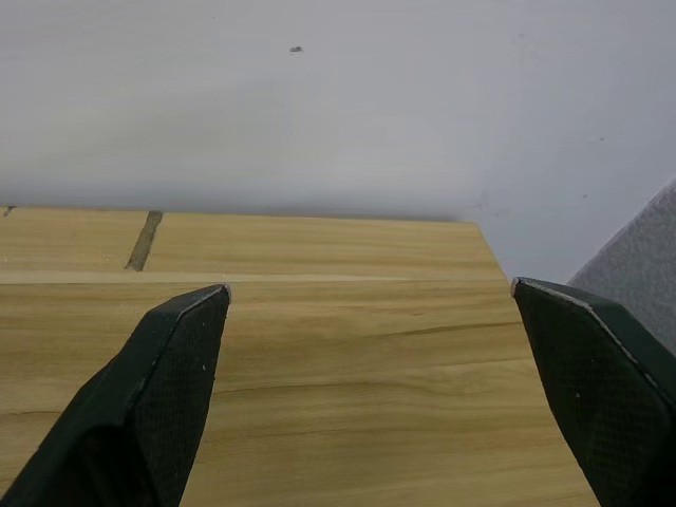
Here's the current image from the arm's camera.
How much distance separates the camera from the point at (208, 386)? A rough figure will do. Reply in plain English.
0.09 meters.
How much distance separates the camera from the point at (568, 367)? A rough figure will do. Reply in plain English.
0.08 meters.
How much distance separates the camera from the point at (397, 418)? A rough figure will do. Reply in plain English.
0.20 meters.
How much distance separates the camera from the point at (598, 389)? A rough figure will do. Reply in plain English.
0.07 meters.
